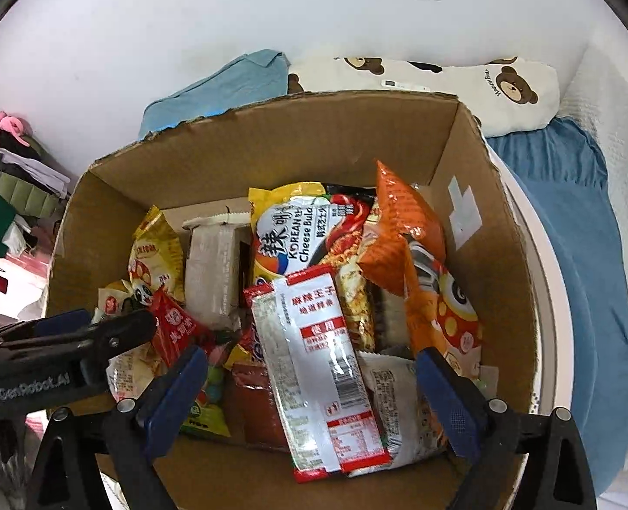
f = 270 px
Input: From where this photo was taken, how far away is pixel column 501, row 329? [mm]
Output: 129 mm from the camera.
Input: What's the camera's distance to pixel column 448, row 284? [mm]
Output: Close to 150 mm.
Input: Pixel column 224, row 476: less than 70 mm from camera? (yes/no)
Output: no
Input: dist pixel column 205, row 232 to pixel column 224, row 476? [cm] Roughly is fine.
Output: Roughly 22 cm.
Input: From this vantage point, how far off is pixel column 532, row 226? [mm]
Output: Depth: 237 mm.
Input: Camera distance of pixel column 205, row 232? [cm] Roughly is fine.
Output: Maybe 25 cm.
